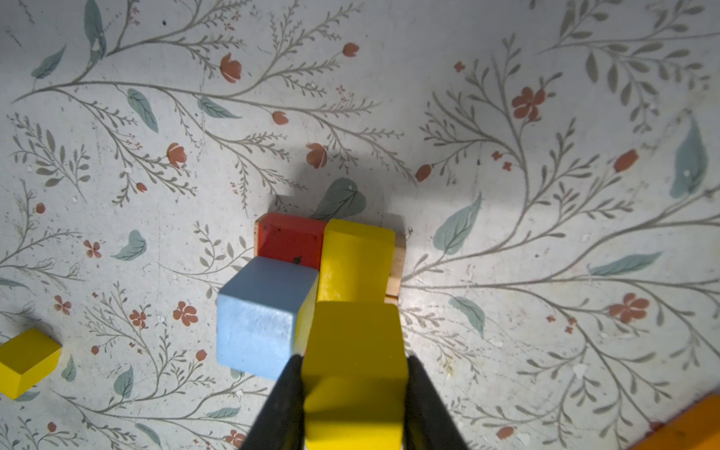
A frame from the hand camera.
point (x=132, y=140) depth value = 15.2 centimetres.
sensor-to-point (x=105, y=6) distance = 13.2 centimetres.
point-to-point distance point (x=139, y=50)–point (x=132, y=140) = 4.3 centimetres.
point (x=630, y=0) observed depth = 10.6 centimetres.
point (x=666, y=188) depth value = 12.5 centimetres.
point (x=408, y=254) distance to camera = 15.1 centimetres.
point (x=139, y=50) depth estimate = 13.6 centimetres.
